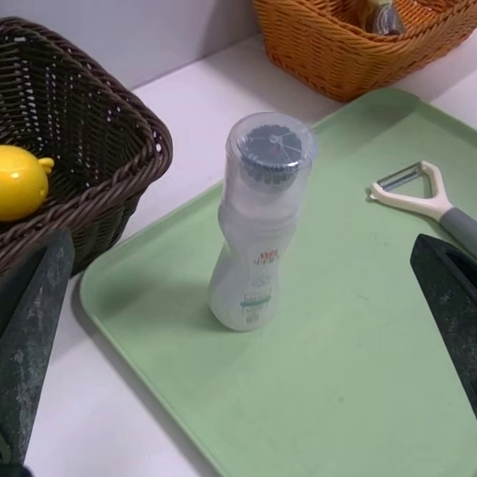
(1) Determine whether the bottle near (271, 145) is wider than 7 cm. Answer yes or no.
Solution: no
